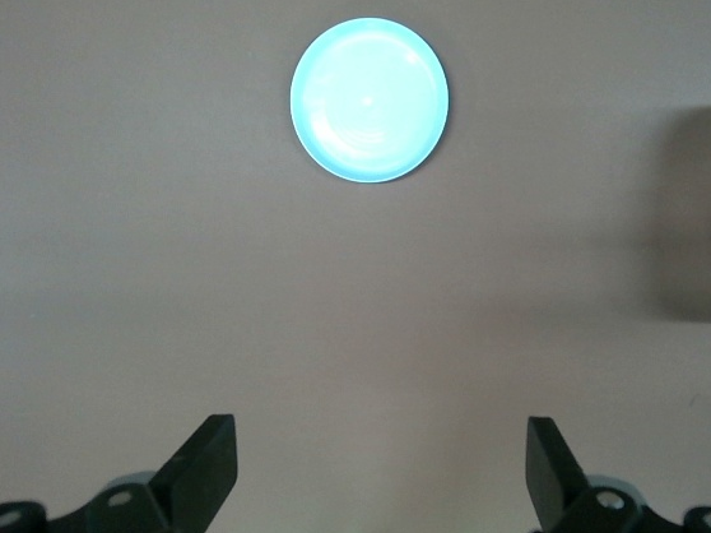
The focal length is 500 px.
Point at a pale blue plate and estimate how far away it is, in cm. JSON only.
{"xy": [370, 86], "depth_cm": 57.9}
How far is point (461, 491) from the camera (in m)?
0.665
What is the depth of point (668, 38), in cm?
55.7
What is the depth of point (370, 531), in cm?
68.4
